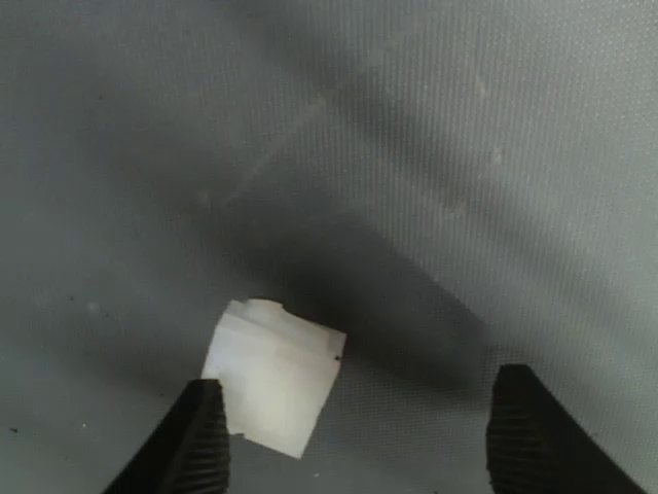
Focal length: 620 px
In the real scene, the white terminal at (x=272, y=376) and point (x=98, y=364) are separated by 0.041 m, point to point.
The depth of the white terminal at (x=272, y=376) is 0.118 m.
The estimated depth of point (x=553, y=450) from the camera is 0.090 m.
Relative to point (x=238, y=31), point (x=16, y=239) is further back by 0.021 m.
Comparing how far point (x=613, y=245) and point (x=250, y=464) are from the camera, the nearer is point (x=613, y=245).
